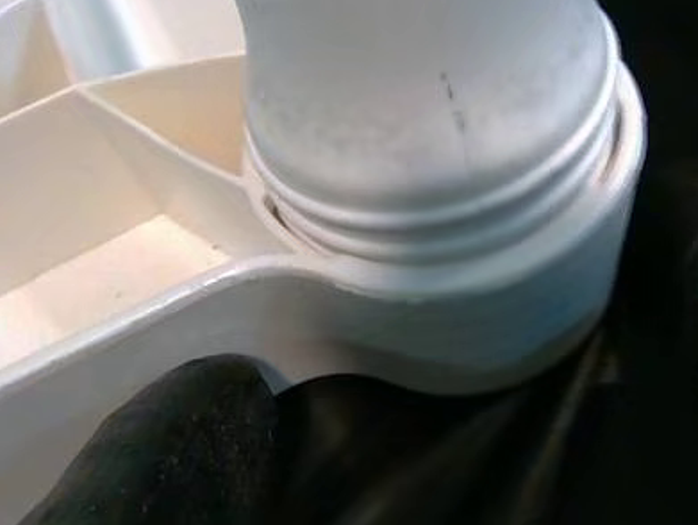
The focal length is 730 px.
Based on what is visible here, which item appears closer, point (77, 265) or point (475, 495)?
point (475, 495)

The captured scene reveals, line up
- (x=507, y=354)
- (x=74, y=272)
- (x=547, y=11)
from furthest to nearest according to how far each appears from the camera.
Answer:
(x=74, y=272), (x=507, y=354), (x=547, y=11)

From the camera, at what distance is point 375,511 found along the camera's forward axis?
0.099 meters

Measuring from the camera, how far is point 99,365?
0.087 meters

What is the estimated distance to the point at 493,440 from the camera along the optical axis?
0.100 metres

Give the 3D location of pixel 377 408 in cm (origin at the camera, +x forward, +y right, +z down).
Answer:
(10.3, 0.4, 2.1)

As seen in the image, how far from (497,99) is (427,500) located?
57 mm

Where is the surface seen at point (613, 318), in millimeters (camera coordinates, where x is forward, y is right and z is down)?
(102, 38, 8)

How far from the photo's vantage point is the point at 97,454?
2.80 inches

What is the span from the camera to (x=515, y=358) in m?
0.095

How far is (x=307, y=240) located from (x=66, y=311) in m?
0.066

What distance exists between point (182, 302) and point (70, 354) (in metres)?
0.014

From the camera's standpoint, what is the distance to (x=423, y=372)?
9.9 centimetres

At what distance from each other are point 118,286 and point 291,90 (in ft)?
0.243

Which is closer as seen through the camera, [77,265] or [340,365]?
[340,365]

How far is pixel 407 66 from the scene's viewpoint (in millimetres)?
68

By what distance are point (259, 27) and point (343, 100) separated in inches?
0.42

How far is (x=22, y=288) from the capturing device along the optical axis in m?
0.141

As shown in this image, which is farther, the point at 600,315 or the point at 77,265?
the point at 77,265

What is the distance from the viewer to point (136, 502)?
0.216 ft

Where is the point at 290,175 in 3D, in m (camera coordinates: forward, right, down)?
(0.080, -0.006, -0.010)

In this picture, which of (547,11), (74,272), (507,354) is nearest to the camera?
(547,11)
